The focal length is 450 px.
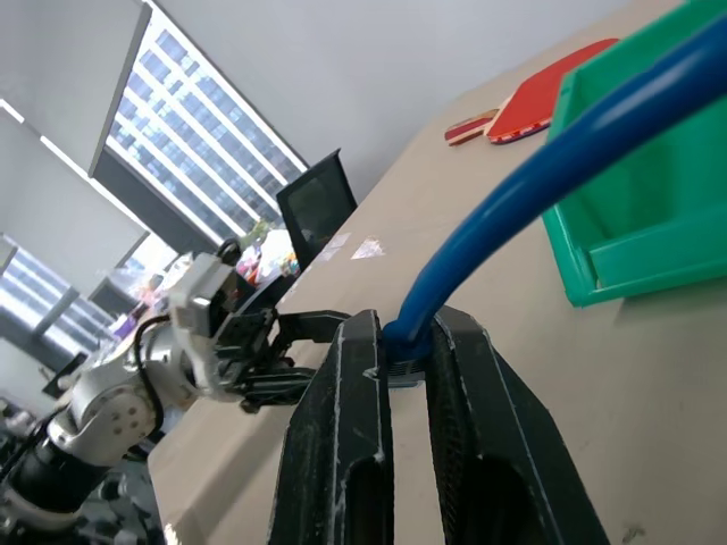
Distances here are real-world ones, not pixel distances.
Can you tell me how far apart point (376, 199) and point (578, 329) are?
0.466m

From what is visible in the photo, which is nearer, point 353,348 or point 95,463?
point 353,348

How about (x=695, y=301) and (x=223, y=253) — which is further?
(x=223, y=253)

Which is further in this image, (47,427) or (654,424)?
(47,427)

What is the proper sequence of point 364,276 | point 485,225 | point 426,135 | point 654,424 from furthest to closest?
point 426,135 → point 364,276 → point 654,424 → point 485,225

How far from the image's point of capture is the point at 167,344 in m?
0.325

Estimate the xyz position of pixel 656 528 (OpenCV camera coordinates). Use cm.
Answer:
(9.5, 8.2, 14.1)

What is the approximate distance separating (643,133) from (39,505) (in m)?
0.403

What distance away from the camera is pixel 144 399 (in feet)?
1.065

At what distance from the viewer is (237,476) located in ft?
1.205

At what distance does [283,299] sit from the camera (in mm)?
632

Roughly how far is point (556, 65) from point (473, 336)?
1.822ft

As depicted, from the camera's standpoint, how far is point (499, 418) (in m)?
0.062

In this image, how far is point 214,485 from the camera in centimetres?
38.4

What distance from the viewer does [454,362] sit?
72 mm

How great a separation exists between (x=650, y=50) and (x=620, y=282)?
171 millimetres

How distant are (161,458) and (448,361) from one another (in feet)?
1.765

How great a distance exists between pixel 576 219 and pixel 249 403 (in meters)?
0.253

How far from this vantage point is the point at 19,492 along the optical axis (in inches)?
12.05

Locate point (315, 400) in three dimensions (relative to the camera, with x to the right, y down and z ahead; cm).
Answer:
(-0.6, 1.9, 6.8)

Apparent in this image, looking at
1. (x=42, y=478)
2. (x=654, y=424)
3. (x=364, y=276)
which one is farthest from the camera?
(x=364, y=276)

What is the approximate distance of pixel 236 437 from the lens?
419 millimetres

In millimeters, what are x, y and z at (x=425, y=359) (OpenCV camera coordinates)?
(13, 16, 85)
